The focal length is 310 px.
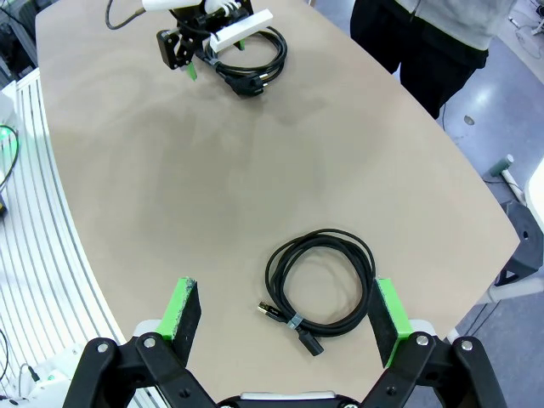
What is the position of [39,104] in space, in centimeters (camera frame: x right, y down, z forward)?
(-65.1, -29.4, 63.4)

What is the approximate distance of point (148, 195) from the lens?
40.6 cm

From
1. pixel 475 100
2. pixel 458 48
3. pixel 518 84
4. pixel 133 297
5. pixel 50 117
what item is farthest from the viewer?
pixel 518 84

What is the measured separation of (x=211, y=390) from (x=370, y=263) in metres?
0.262

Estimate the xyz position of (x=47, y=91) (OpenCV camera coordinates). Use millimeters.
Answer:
(-465, -243, 470)

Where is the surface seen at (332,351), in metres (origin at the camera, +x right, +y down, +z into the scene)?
(0.074, 0.177, 0.350)

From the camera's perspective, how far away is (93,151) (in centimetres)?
42.6

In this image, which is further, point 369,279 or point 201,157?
point 201,157

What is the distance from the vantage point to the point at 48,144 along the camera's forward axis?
591mm

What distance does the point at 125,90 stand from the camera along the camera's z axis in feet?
1.542

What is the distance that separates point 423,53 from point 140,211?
30.11 inches

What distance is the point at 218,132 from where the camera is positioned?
44.7cm

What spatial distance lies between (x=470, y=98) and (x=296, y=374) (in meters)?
2.199

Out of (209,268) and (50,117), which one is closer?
(209,268)

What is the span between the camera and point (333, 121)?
18.34 inches

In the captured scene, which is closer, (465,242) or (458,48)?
(465,242)

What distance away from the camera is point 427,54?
0.661 meters

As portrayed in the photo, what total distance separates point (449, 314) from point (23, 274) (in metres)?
0.796

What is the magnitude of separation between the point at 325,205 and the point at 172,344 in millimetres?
344

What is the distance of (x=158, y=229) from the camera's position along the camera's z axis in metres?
0.391

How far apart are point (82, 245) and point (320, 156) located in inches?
14.57

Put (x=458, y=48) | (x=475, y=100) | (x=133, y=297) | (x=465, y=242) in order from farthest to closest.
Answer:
1. (x=475, y=100)
2. (x=458, y=48)
3. (x=465, y=242)
4. (x=133, y=297)

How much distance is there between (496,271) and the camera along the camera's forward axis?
1.298 ft
